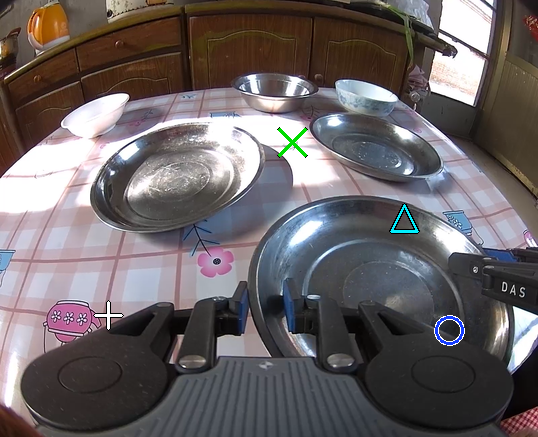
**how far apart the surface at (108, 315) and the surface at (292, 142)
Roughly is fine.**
About 33 centimeters.

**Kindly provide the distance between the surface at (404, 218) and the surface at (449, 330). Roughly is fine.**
Roughly 11 centimeters.

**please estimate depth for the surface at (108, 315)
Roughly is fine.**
Its depth is about 17 centimeters.

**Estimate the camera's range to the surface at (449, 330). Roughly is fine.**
About 14 centimeters.

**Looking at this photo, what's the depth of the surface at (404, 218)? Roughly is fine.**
The depth is 21 centimeters.

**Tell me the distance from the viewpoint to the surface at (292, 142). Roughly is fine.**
That's 36 centimeters.

